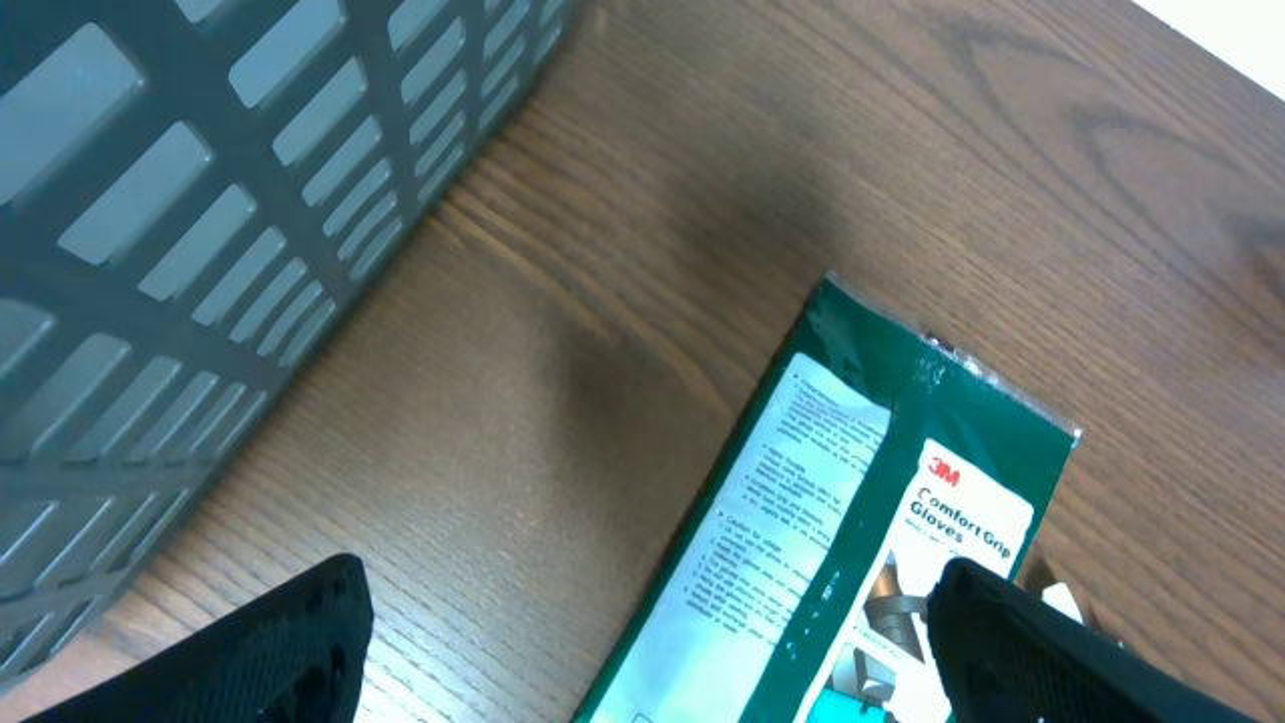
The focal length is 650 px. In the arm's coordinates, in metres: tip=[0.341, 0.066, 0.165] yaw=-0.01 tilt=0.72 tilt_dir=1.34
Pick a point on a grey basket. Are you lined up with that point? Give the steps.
Grey basket: pixel (237, 133)
Spot straight below the gripper: (559, 551)
Error right in the picture ≈ -0.072 m
Error up in the picture ≈ 0.077 m
Picture right, in the arm's axes = (cos(yaw), sin(yaw)) = (cos(-0.01), sin(-0.01)) = (1.000, -0.010)
Picture up, in the arm's axes = (-sin(yaw), cos(yaw)) = (0.010, 1.000)
Move = error right · picture right + error up · picture up = -0.072 · (1.000, -0.010) + 0.077 · (0.010, 1.000) = (-0.071, 0.078) m
Goal = tip + move = (0.341, 0.066) + (-0.071, 0.078) = (0.270, 0.144) m
Length of the move = √((-0.071)² + 0.078²) = 0.105 m
Lined up (within 0.02 m)? 0.105 ≥ 0.02, so no
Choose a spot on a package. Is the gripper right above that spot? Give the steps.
Package: pixel (890, 464)
Spot straight below the gripper: (559, 551)
Error right in the picture ≈ 0.140 m
Error up in the picture ≈ 0.037 m
Picture right, in the arm's axes = (cos(yaw), sin(yaw)) = (cos(-0.01), sin(-0.01)) = (1.000, -0.010)
Picture up, in the arm's axes = (-sin(yaw), cos(yaw)) = (0.010, 1.000)
Move = error right · picture right + error up · picture up = 0.140 · (1.000, -0.010) + 0.037 · (0.010, 1.000) = (0.140, 0.036) m
Goal = tip + move = (0.341, 0.066) + (0.140, 0.036) = (0.481, 0.102) m
Length of the move = √(0.140² + 0.036²) = 0.145 m
Lined up (within 0.02 m)? 0.145 ≥ 0.02, so no
